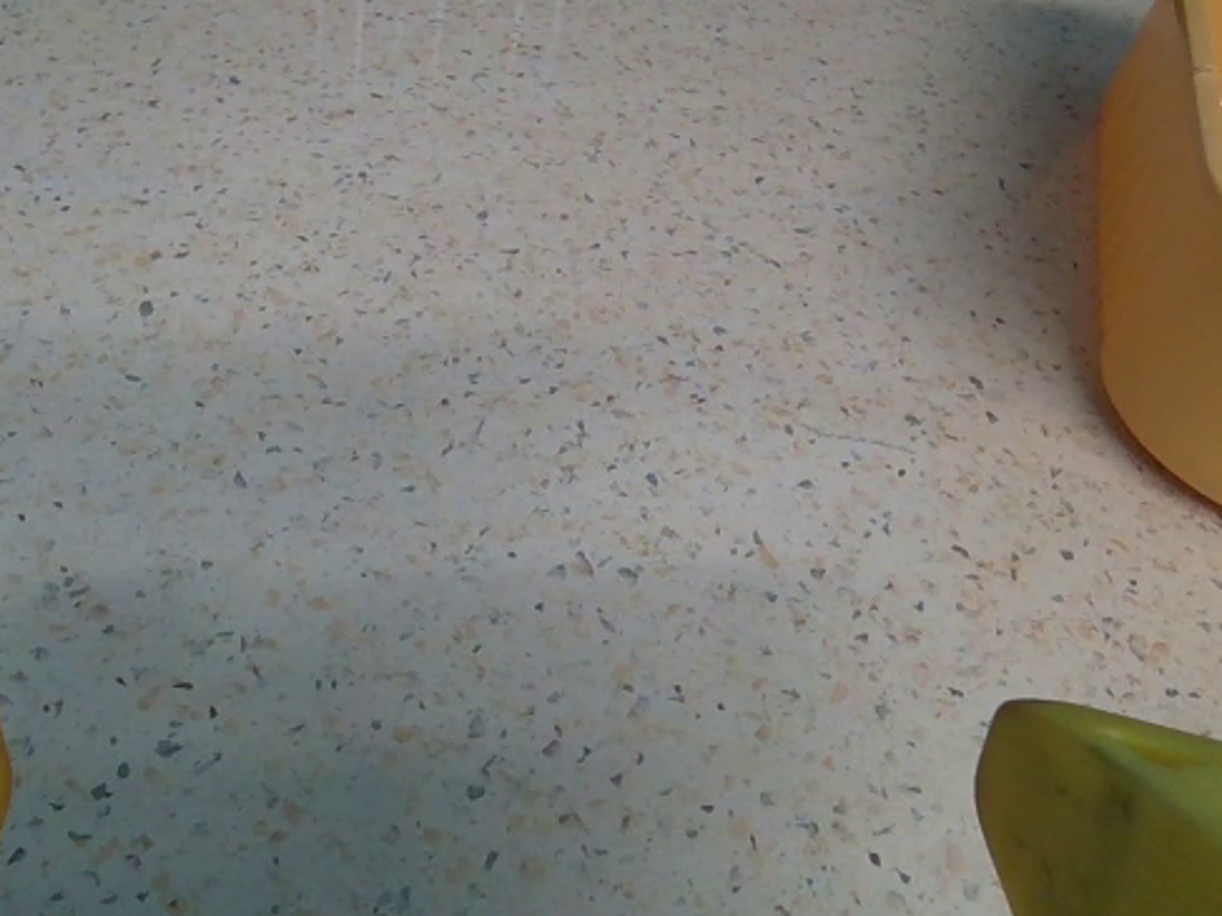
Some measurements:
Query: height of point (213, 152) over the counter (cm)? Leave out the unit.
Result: 0
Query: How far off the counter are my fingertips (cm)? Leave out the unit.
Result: 8
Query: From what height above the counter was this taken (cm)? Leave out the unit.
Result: 17
